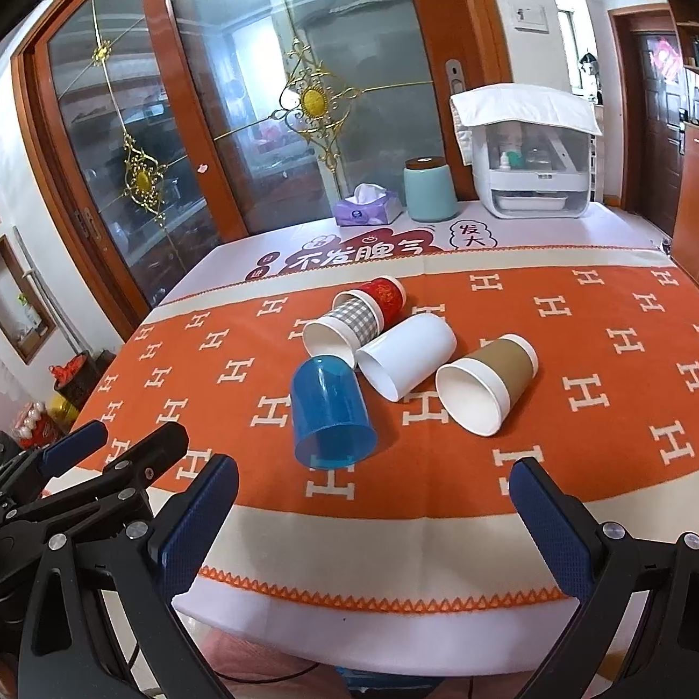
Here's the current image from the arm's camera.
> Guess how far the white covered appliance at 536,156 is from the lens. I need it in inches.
It's roughly 19.8 in from the lens.
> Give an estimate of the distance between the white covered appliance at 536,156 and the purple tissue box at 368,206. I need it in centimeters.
approx 38.7 cm
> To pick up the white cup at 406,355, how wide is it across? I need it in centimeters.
About 6.1 cm, judging by the image.
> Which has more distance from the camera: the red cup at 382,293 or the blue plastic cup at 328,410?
the red cup
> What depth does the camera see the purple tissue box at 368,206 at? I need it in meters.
Close to 0.671 m.
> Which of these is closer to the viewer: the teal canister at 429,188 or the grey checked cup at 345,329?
The grey checked cup, by the look of it.
